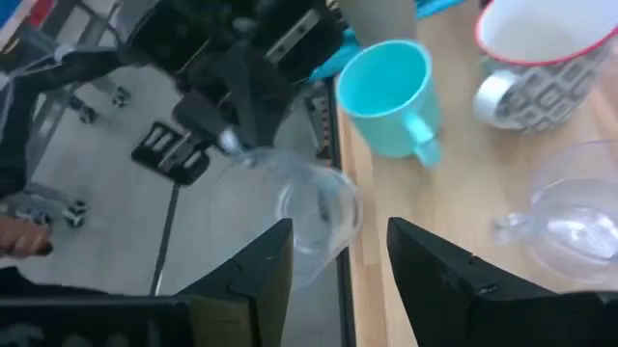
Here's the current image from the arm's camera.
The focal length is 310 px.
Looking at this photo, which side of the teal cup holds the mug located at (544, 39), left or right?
Right
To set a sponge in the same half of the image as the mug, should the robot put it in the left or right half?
Right
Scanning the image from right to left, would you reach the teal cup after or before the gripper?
Before
